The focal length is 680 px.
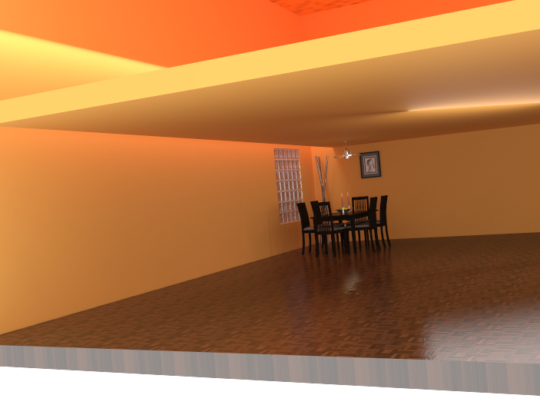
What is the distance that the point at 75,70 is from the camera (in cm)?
682

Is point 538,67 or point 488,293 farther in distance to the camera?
point 488,293

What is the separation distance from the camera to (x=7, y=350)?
5.20 metres

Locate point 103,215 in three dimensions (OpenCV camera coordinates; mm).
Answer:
(-1744, 137, 7052)

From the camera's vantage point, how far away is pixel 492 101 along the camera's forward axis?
6.93 meters

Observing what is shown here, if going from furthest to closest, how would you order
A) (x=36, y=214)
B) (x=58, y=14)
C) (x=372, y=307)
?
(x=58, y=14)
(x=36, y=214)
(x=372, y=307)

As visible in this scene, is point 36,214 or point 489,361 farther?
point 36,214

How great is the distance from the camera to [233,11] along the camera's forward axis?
10123 mm

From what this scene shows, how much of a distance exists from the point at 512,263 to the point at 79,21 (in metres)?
5.29

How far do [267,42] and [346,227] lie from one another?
336 centimetres

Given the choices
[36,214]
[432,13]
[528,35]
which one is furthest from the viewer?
[432,13]

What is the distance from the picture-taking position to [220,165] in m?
9.44

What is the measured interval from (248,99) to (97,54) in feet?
9.04

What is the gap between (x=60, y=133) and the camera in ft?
21.5

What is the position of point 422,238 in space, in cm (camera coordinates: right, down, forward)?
(258, 61, 1166)

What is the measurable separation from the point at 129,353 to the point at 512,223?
8.18 meters

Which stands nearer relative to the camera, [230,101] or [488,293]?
[230,101]

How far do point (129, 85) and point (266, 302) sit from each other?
2572 mm

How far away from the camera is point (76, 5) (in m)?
6.90

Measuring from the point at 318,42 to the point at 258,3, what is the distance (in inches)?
288

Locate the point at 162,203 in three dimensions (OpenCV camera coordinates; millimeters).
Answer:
(-1282, 9, 8063)

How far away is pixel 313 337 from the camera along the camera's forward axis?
464 cm

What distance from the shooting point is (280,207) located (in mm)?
11225
